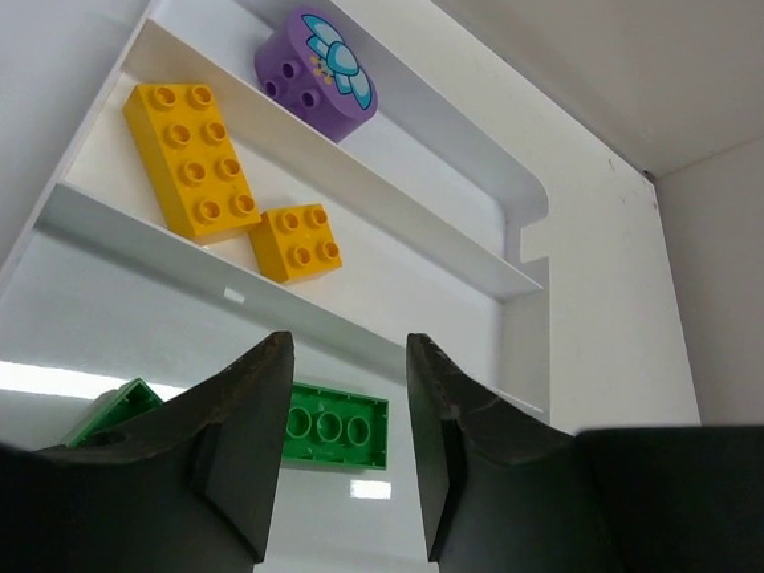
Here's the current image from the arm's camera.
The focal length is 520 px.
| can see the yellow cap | NO. |
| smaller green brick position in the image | (116, 406) |
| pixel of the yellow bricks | (195, 161) |
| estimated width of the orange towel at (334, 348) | No orange towel in view. |
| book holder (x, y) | Can't see any book holder. |
